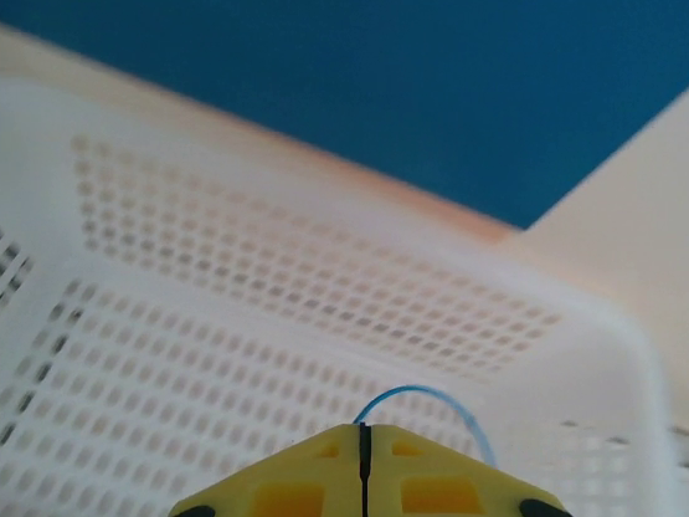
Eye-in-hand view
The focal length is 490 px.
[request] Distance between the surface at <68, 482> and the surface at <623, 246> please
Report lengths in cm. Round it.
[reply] 27cm
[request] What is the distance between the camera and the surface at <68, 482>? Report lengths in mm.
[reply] 229mm
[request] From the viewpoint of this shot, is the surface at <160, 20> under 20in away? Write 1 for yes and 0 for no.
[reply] 1
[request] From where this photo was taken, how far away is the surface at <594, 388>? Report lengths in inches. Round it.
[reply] 10in
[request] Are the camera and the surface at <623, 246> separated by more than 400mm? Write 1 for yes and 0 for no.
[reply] 0
